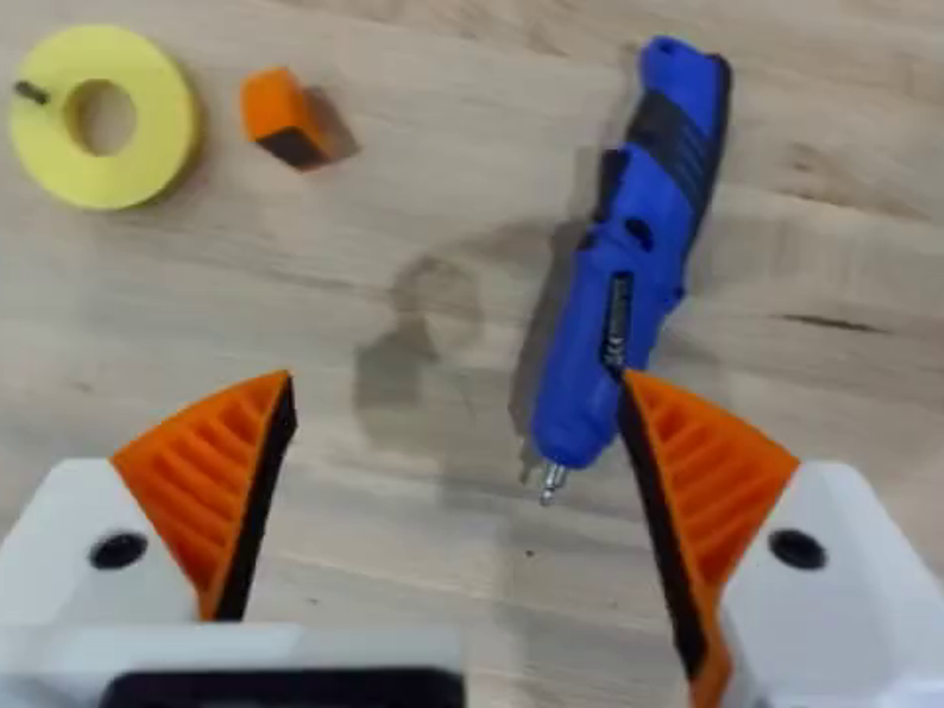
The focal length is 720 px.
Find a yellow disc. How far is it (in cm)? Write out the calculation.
Position in the image: (89, 56)
Edges: (10, 117), (195, 117)
Apparent span = 195 - 10 = 185 px
Real span: about 9.1 cm
Depth = focal length * real span / apparent span = 720 * 9.1 / 185 = 35.4 cm
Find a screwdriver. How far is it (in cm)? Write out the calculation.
Position in the image: (657, 174)
Edges: (575, 468), (693, 47)
Apparent span = sqrt((693 - 575)^2 + (468 - 47)^2) = 437 px
Real span: about 20.0 cm
Depth = focal length * real span / apparent span = 720 * 20.0 / 437 = 33.0 cm
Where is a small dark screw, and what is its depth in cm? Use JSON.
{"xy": [24, 87], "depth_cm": 33.5}
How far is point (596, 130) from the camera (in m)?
0.362
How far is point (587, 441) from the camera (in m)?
0.337
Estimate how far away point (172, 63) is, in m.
0.347
